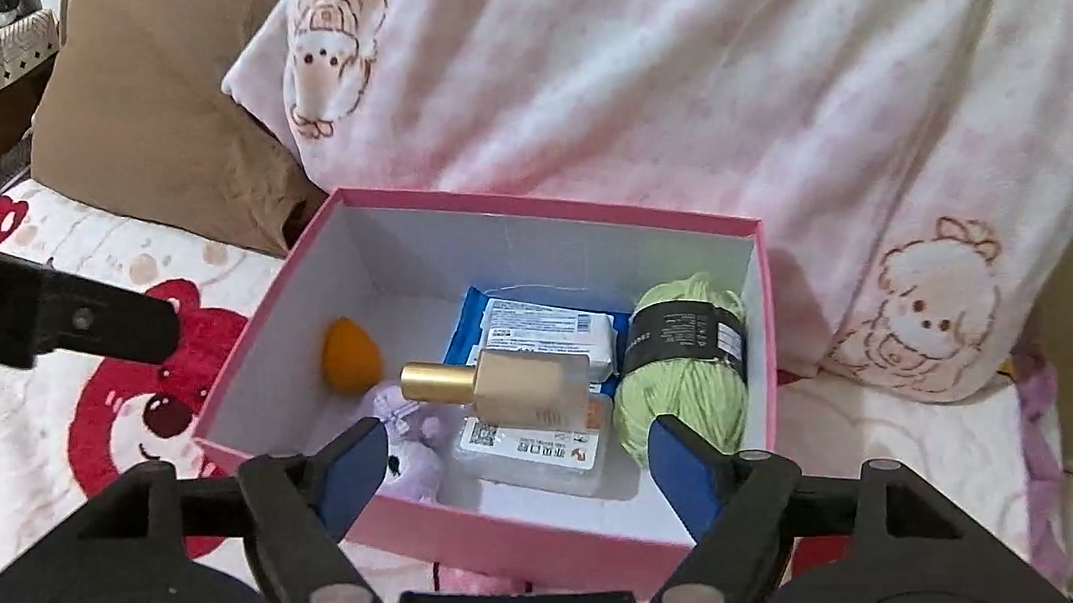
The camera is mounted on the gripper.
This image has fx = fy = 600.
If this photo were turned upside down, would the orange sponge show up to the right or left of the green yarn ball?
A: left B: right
B: right
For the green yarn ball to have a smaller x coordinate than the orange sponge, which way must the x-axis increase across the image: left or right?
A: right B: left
B: left
